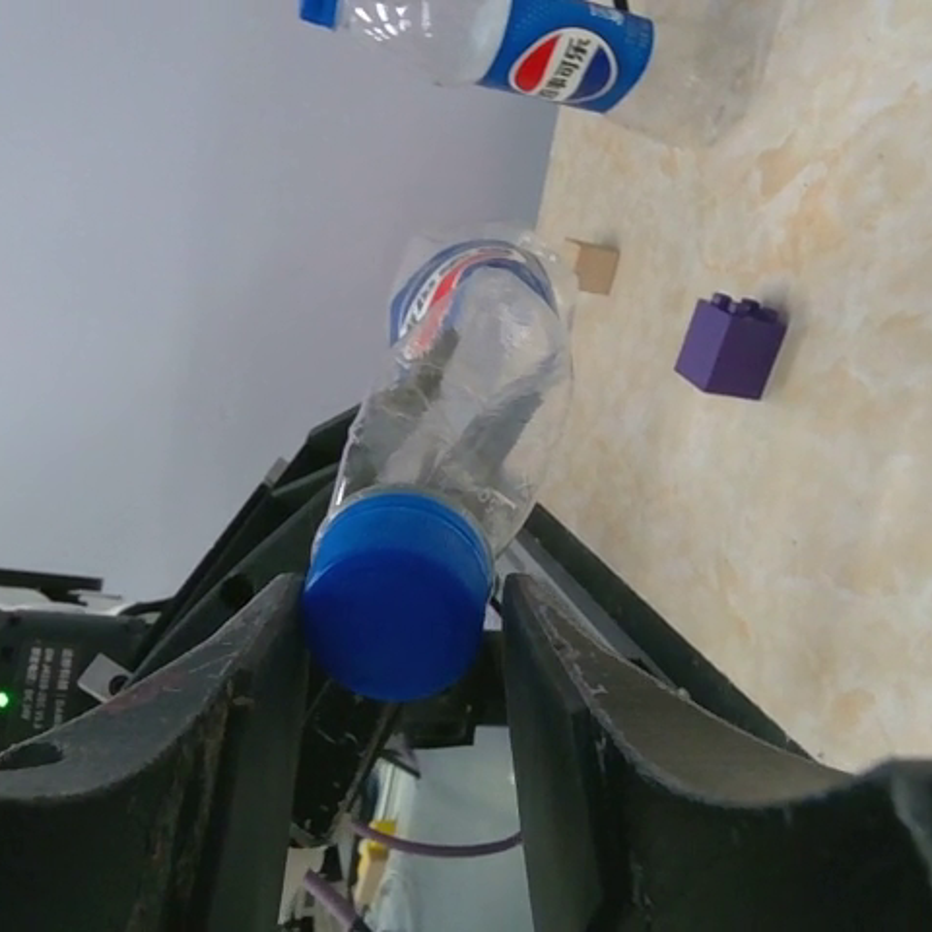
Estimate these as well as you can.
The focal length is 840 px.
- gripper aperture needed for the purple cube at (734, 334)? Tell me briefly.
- The purple cube at (734, 334) is approximately 4.2cm in width.
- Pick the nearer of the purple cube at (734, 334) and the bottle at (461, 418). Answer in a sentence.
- In this photo, of the purple cube at (734, 334) and the bottle at (461, 418), the one closer to the camera is the bottle.
